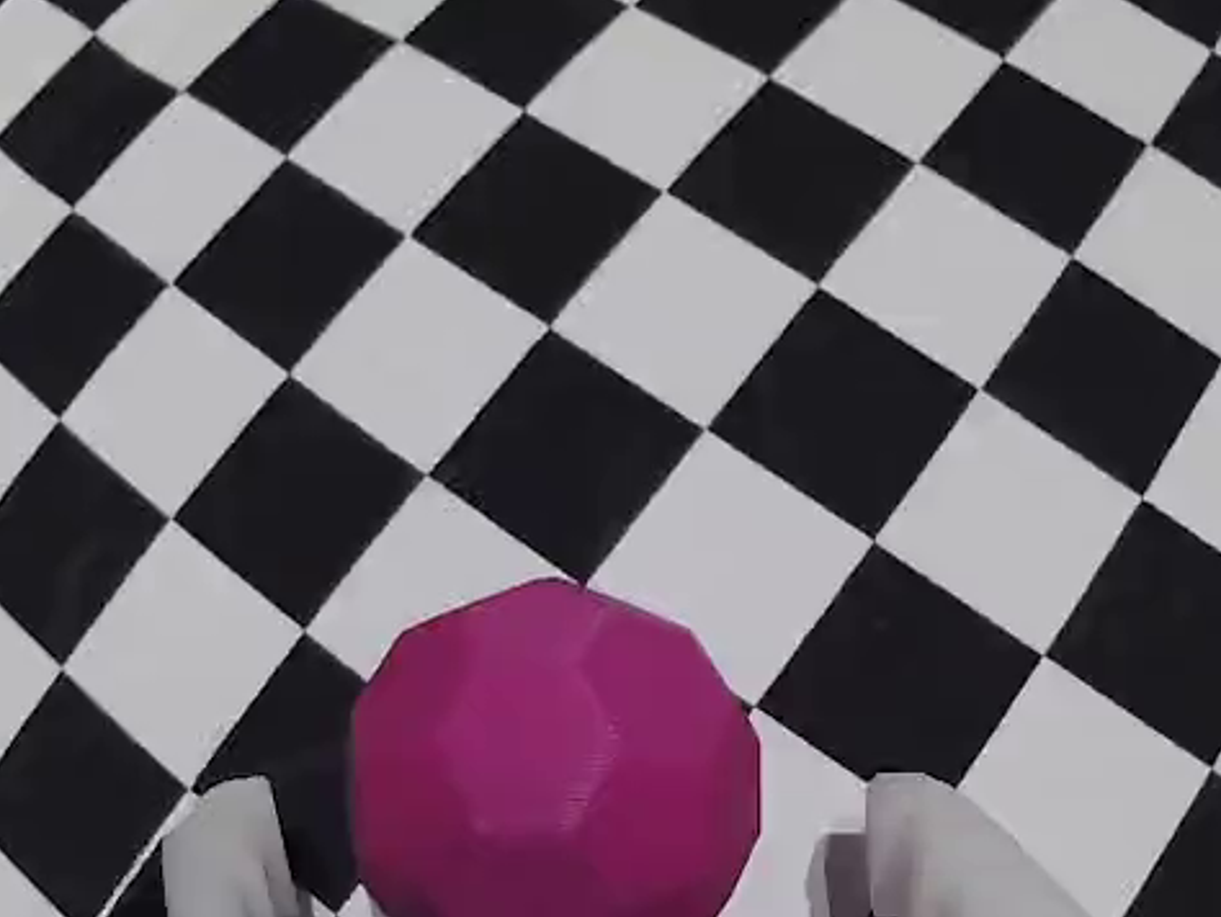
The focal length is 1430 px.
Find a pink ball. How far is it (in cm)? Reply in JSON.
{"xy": [555, 799], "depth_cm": 9.8}
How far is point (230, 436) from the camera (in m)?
0.140
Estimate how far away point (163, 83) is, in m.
0.154
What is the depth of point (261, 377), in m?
0.142
